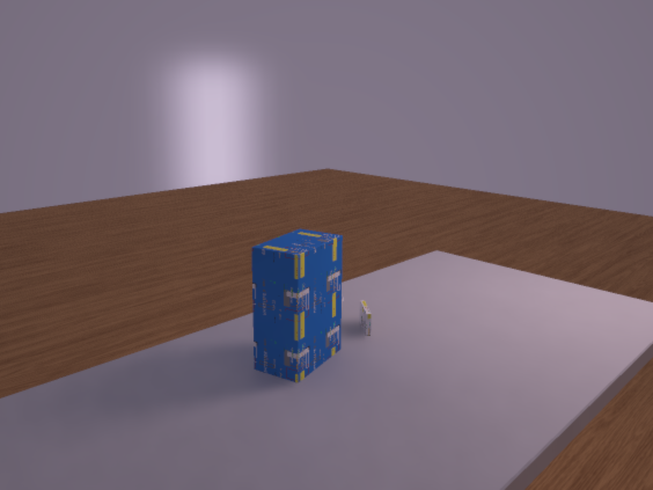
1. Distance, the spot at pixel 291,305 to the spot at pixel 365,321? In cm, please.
20
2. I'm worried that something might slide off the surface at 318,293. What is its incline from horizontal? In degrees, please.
90
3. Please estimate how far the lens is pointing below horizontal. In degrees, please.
16
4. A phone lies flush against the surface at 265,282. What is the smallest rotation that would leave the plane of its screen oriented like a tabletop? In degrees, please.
90
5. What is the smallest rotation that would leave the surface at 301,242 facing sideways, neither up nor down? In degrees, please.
90
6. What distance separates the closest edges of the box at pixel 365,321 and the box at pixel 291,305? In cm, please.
6
